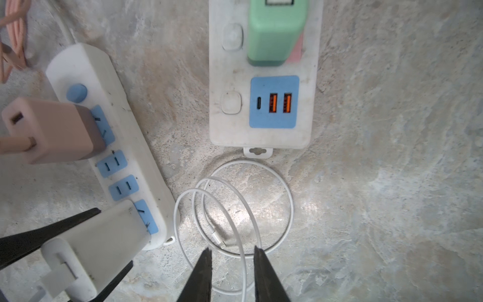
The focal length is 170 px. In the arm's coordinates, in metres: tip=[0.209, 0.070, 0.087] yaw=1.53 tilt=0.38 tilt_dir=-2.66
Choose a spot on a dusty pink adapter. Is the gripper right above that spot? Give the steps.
Dusty pink adapter: at (52, 130)
Spot straight below the gripper: (250, 201)
Gap right in the picture ≈ -0.149 m
Gap up in the picture ≈ 0.067 m
Picture right, in the arm's axes = (cos(yaw), sin(yaw)) = (cos(1.53), sin(1.53)) = (0.041, 0.999)
Picture up, in the arm's axes = (-sin(yaw), cos(yaw)) = (-0.999, 0.041)
Move = gap right · picture right + gap up · picture up = -0.149 · (0.041, 0.999) + 0.067 · (-0.999, 0.041) = (-0.073, -0.146) m
New position = tip + move = (0.209, 0.070) + (-0.073, -0.146) = (0.136, -0.076) m
Length of the move = √((-0.073)² + (-0.146)²) = 0.163 m
Lined up (within 0.02 m)? 0.163 ≥ 0.02, so no
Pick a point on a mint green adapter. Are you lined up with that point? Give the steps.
Mint green adapter: at (275, 32)
Spot straight below the gripper: (250, 201)
Gap right in the picture ≈ 0.019 m
Gap up in the picture ≈ 0.108 m
Picture right, in the arm's axes = (cos(yaw), sin(yaw)) = (cos(1.53), sin(1.53)) = (0.041, 0.999)
Picture up, in the arm's axes = (-sin(yaw), cos(yaw)) = (-0.999, 0.041)
Move = gap right · picture right + gap up · picture up = 0.019 · (0.041, 0.999) + 0.108 · (-0.999, 0.041) = (-0.107, 0.023) m
New position = tip + move = (0.209, 0.070) + (-0.107, 0.023) = (0.102, 0.093) m
Length of the move = √((-0.107)² + 0.023²) = 0.109 m
Lined up (within 0.02 m)? 0.109 ≥ 0.02, so no
